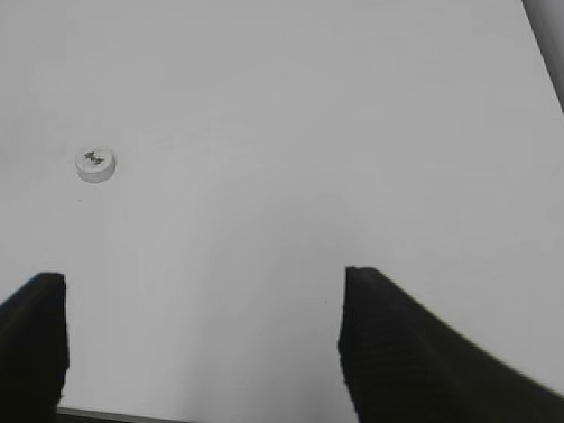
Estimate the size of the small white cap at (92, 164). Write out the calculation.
Actual size: about 2.8 cm
Opposite edges: (76, 164), (114, 164)
Size in the image = 114 - 76 = 38 px
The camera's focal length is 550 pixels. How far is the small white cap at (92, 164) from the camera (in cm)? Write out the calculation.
Depth = focal length * actual size / size in the image = 550 * 2.8 / 38 = 40.5 cm
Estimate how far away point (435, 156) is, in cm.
44.1
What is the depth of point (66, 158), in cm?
43.2
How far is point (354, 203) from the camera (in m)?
0.415
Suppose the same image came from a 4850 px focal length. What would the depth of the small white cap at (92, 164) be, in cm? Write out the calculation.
Depth = focal length * actual size / size in the image = 4850 * 2.8 / 38 = 357.4 cm
